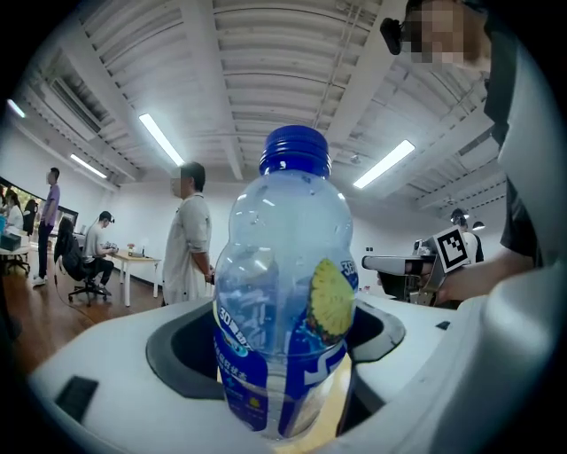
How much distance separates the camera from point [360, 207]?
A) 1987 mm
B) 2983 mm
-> B
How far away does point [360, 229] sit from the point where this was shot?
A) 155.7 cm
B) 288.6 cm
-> B
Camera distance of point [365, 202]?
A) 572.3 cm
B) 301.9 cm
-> B
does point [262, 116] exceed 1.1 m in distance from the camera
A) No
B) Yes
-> B
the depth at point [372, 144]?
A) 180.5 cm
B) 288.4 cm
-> A
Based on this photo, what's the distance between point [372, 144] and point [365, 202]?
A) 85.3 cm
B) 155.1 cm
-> B
